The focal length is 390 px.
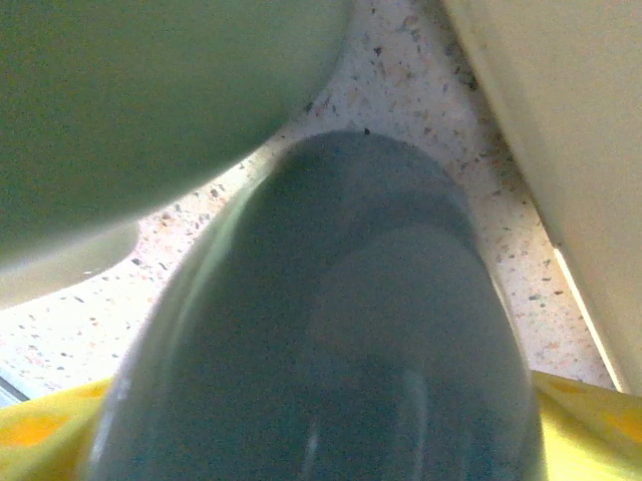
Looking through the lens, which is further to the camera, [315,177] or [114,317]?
[114,317]

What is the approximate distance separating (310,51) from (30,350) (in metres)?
0.176

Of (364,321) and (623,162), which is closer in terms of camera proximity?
(364,321)

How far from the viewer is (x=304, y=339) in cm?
6.8

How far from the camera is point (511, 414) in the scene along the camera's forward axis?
74 millimetres

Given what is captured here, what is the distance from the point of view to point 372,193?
0.307ft

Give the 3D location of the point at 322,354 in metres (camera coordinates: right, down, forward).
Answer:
(0.000, 0.019, 0.068)

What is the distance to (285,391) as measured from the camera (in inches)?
2.48

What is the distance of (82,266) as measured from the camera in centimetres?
9.3

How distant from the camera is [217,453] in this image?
0.056 metres

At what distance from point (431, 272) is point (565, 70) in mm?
59

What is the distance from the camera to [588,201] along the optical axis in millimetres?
105

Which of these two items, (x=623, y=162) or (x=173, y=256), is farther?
(x=173, y=256)

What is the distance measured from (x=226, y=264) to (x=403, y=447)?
0.047 m

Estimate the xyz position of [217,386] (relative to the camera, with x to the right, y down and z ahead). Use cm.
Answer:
(-1.7, 2.3, 6.3)

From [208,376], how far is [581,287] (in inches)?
4.34

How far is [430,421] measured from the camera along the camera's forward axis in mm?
65
